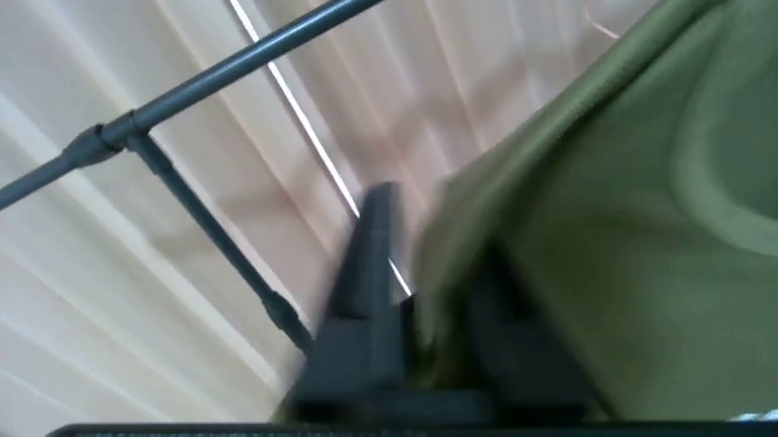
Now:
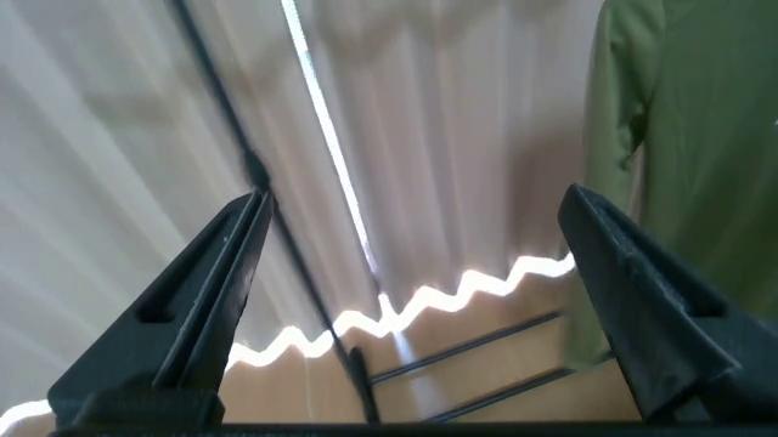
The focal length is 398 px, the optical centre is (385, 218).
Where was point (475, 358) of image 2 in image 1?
out of view
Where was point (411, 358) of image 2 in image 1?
out of view
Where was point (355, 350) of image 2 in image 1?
out of view
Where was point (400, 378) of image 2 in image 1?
out of view
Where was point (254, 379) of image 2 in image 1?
out of view
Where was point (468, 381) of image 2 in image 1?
out of view
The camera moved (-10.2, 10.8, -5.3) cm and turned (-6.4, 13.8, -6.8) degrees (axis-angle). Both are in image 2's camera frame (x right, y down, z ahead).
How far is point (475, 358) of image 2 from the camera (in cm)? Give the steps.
Match in image 1: out of view, so can't triangulate
Depth ≈ 108.4 cm
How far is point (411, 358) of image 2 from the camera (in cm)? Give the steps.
Match in image 1: out of view, so can't triangulate
Depth ≈ 112.0 cm
